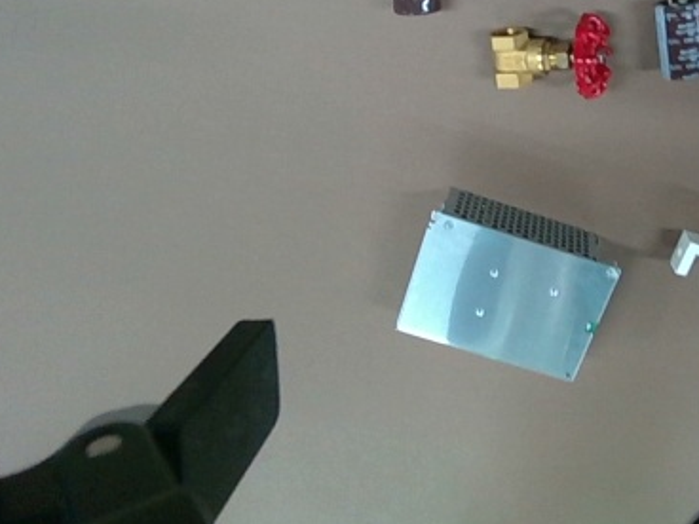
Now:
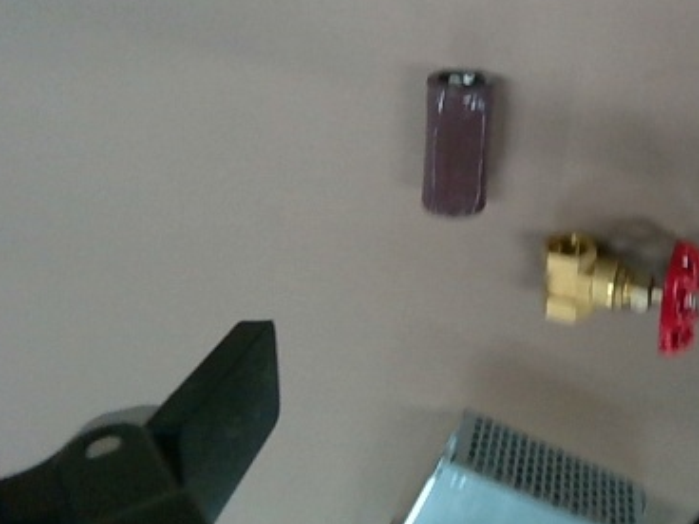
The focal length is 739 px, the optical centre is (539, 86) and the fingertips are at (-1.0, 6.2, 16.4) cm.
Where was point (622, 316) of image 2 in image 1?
[551, 74]
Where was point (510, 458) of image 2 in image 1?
[487, 215]
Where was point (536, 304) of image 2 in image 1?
[491, 89]
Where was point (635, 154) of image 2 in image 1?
out of view
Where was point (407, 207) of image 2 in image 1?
[382, 25]
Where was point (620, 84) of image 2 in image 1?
out of view
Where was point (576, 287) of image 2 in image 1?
[515, 59]
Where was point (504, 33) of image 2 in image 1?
out of view
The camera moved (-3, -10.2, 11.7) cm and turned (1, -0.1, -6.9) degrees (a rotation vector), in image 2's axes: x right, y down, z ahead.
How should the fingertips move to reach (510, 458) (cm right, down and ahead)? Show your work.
Match in image 1: (487, 215)
Lens distortion: small
With the camera's turn undone = (487, 215) rotated by (-1, 0.1, 6.9) degrees = (472, 221)
Parallax in y = 221 - 458 = -237 px
Pixels from centre = 221 - 86 = 135 px
Depth = (focal length * move down - pixels from centre * move ahead) / parallax = (739 * (-10.2) - 135 * 11.7) / (-237) = (-7537.8 - 1579.5) / (-237) = -9117.3 / (-237) = 38.5 cm
Right of the camera ~ -1.6 cm
Down from the camera ~ 19.6 cm
From the fingertips = (right, down, depth) - fingertips = (-1.6, 19.6, 38.5) - (-1.0, 6.2, 16.4) = (-0.6, 13.4, 22.1) cm
Between the fingers? no
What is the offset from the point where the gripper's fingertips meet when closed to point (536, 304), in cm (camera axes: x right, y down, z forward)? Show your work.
Match in image 1: (491, 89)
Lens distortion: small
With the camera's turn undone = (491, 89) rotated by (-1, 0.1, 6.9) degrees = (491, 96)
Parallax in y = 96 - 304 = -208 px
Pixels from centre = 96 - 86 = 10 px
Depth = (focal length * move down - pixels from centre * move ahead) / parallax = (739 * (-10.2) - 10 * 11.7) / (-208) = (-7537.8 - 117) / (-208) = -7654.8 / (-208) = 36.8 cm
Right of the camera = (x - centre x) * depth / focal length = (536 - 539) * 36.8 / 739 = -0.1 cm
Down from the camera = (y - centre y) * depth / focal length = (304 - 86) * 36.8 / 739 = 10.9 cm
From the fingertips = (right, down, depth) - fingertips = (-0.1, 10.9, 36.8) - (-1.0, 6.2, 16.4) = (0.9, 4.7, 20.4) cm
Between the fingers? no
